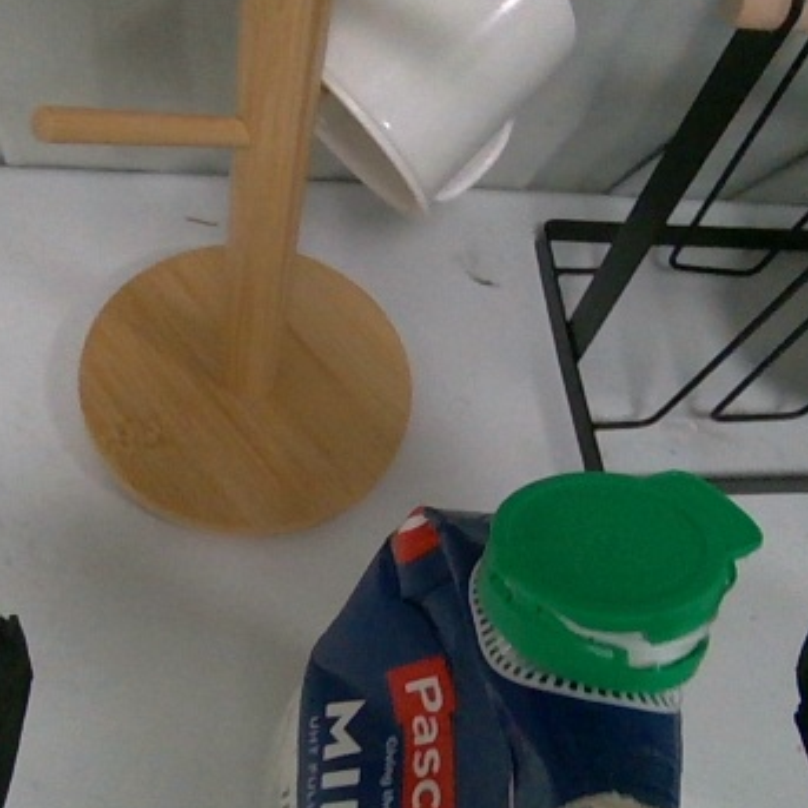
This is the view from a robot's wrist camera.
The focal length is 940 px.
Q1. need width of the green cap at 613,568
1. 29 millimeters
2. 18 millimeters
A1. 1

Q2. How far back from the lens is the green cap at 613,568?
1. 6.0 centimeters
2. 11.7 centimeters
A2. 2

